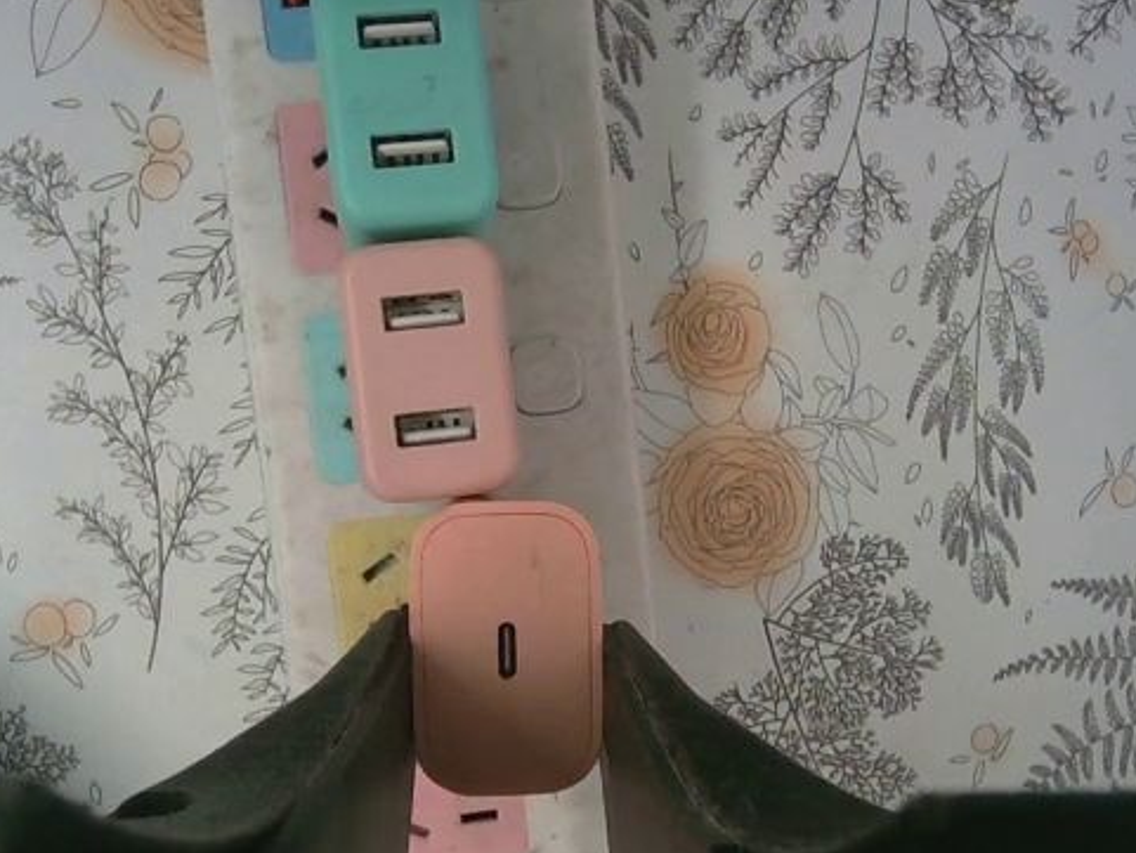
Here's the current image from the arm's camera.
- In the photo, does the teal plug at (405, 93) lie right or left of the power strip at (608, 239)?
= left
- The salmon plug at (506, 594) stays where it is. Does the power strip at (608, 239) need to move up or down in the image to get there?
= down
- In the photo, is the yellow socket at (371, 575) right or left of the power strip at (608, 239)?
= left
